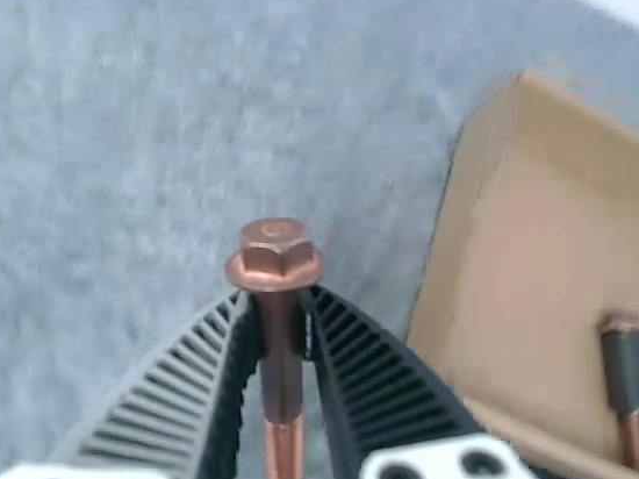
Q1. How much further away from here is the spot at (120,48) than the bolt located at (279,358) in centimetres? Return JSON.
A1. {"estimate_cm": 9.5}

Q2. Is the camera more than 54cm away from the spot at (605,277)? Return JSON.
A2. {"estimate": false}

Q3. Between the spot at (200,288) and the spot at (123,433), which is further from where the shot was taken? Return JSON.
A3. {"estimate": "spot at (200,288)"}

Q4. Estimate the distance that separates the bolt located at (279,358) and the spot at (191,286). Give it in centimetres. Return JSON.
A4. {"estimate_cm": 8.0}

Q5. Is the spot at (191,286) nearer the camera than the spot at (411,154), or is it the reverse? Return JSON.
A5. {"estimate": "spot at (191,286)"}

Q6. Need depth of the spot at (301,21) from the camera. Give it in centimetres. Return JSON.
A6. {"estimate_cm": 26.4}

Q7. Please determine how far apart the spot at (120,48) and the spot at (605,277) are. Give it in centimetres. Return JSON.
A7. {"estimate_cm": 26.1}

Q8. From the spot at (411,154), how far is the spot at (200,288) in centimetres? Return JSON.
A8. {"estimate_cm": 12.8}

